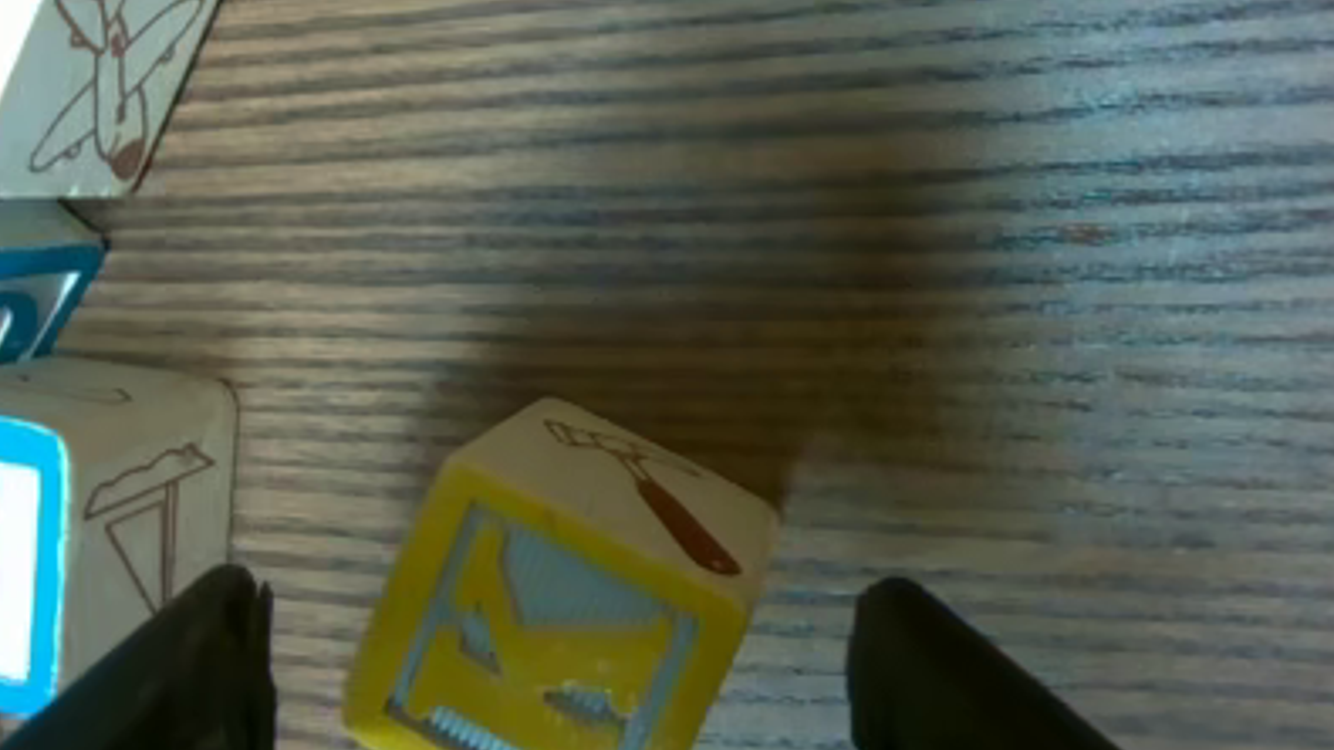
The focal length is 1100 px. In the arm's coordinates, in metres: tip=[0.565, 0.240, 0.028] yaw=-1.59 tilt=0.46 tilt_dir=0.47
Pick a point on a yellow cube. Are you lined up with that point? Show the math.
Yellow cube: pixel (572, 592)
Spot straight below the gripper: (585, 630)
Gap right in the image ~ -0.001 m
Gap up in the image ~ 0.004 m
Image right, in the arm's axes = (cos(yaw), sin(yaw)) = (cos(-1.59), sin(-1.59)) = (-0.019, -1.000)
Image up, in the arm's axes = (-sin(yaw), cos(yaw)) = (1.000, -0.019)
Move = gap right * image right + gap up * image up = -0.001 * (-0.019, -1.000) + 0.004 * (1.000, -0.019) = (0.004, 0.001) m
New position = tip + move = (0.565, 0.240) + (0.004, 0.001) = (0.569, 0.241) m
Length of the move = sqrt(0.004**2 + 0.001**2) = 0.004 m
Lined up (within 0.02 m)? 0.004 < 0.02, so yes
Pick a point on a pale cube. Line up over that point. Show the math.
Pale cube: pixel (32, 474)
Spot straight below the gripper: (585, 630)
Gap right in the image ~ -0.057 m
Gap up in the image ~ 0.010 m
Image right, in the arm's axes = (cos(yaw), sin(yaw)) = (cos(-1.59), sin(-1.59)) = (-0.019, -1.000)
Image up, in the arm's axes = (-sin(yaw), cos(yaw)) = (1.000, -0.019)
Move = gap right * image right + gap up * image up = -0.057 * (-0.019, -1.000) + 0.010 * (1.000, -0.019) = (0.011, 0.057) m
New position = tip + move = (0.565, 0.240) + (0.011, 0.057) = (0.576, 0.297) m
Length of the move = sqrt(0.011**2 + 0.057**2) = 0.058 m
Lined up to begin with (within 0.02 m)? 0.058 >= 0.02, so no
